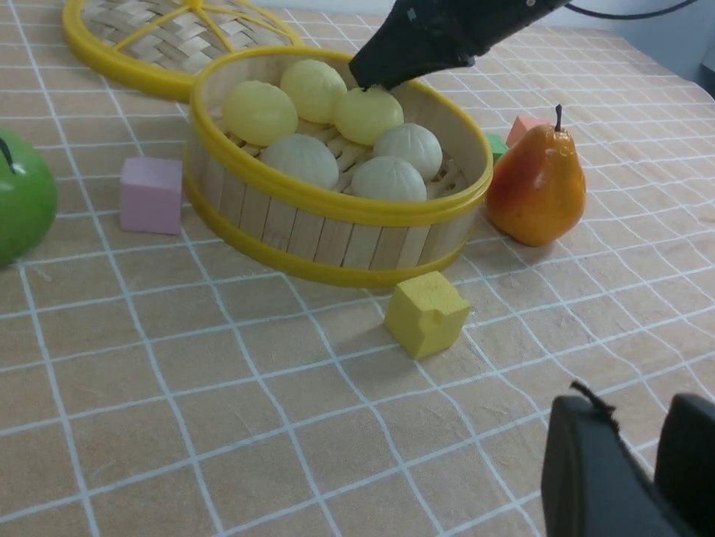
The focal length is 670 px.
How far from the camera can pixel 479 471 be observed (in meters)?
0.354

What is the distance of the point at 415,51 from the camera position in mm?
472

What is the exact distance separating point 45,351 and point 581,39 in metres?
0.938

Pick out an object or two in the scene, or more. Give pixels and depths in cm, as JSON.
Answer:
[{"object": "pink cube", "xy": [151, 195], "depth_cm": 41.4}, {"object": "pear", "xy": [535, 186], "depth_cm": 49.8}, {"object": "yellow cube", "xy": [427, 314], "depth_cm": 38.9}]

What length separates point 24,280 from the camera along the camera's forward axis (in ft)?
1.224

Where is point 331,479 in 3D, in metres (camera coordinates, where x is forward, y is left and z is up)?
(0.328, 0.013, -0.103)

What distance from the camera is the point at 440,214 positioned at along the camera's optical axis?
0.430m

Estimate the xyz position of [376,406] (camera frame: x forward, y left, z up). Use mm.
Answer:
(369, -10, -76)

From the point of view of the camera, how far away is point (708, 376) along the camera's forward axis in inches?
18.75

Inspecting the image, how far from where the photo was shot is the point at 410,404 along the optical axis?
1.238 ft

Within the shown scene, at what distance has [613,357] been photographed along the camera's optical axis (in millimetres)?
465

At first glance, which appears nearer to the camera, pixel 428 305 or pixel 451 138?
pixel 428 305

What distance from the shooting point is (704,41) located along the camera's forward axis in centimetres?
126.8

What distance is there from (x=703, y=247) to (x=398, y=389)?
38.4cm

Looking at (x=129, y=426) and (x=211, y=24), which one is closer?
(x=129, y=426)

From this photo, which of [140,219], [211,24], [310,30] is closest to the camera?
[140,219]

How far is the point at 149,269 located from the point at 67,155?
0.410 feet

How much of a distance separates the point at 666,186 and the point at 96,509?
2.056 feet
